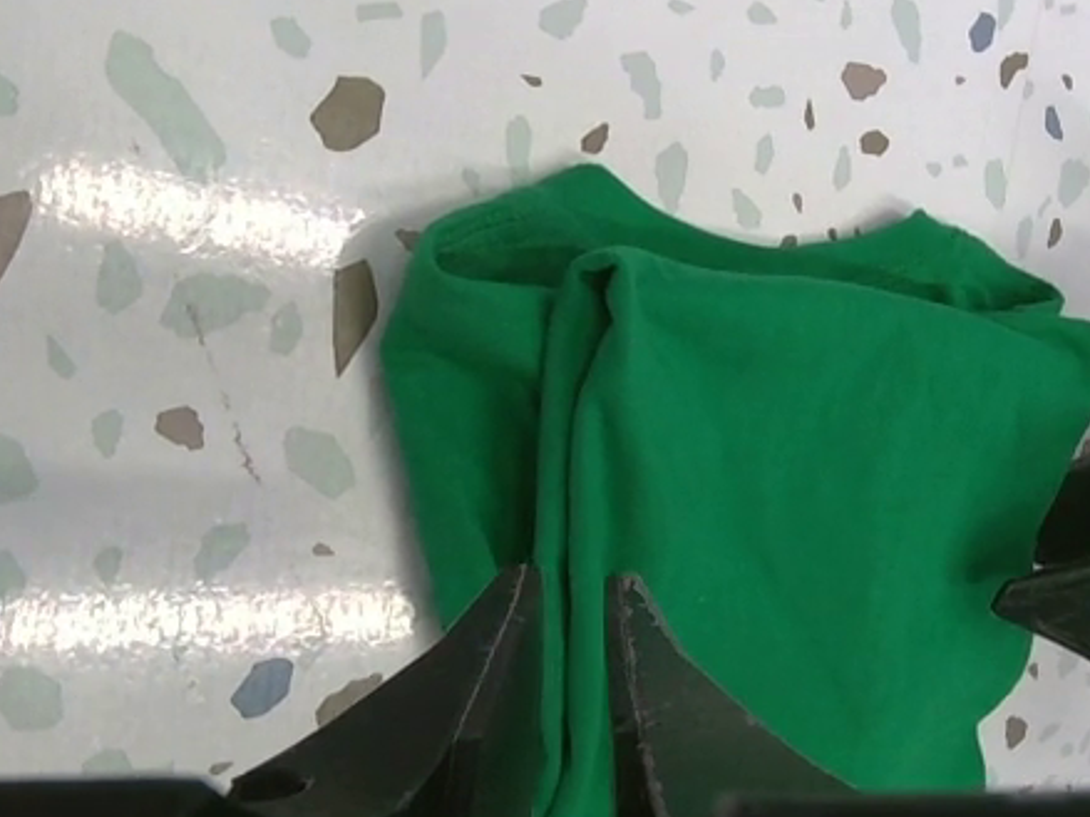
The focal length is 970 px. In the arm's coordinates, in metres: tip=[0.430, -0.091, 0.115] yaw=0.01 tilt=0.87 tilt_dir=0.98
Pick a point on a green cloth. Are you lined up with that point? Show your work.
Green cloth: at (815, 435)
Where the gripper would land if lowered straight down: (342, 468)
Error right in the picture ≈ 0.128 m
Error up in the picture ≈ 0.001 m
Picture right, in the arm's axes = (cos(yaw), sin(yaw)) = (cos(0.01), sin(0.01)) = (1.000, 0.010)
Picture up, in the arm's axes = (-sin(yaw), cos(yaw)) = (-0.010, 1.000)
Move = error right · picture right + error up · picture up = 0.128 · (1.000, 0.010) + 0.001 · (-0.010, 1.000) = (0.128, 0.002) m
New position = tip + move = (0.430, -0.091) + (0.128, 0.002) = (0.558, -0.089) m
Distance to move = √(0.128² + 0.002²) = 0.128 m
Lined up (within 0.02 m)? 0.128 ≥ 0.02, so no
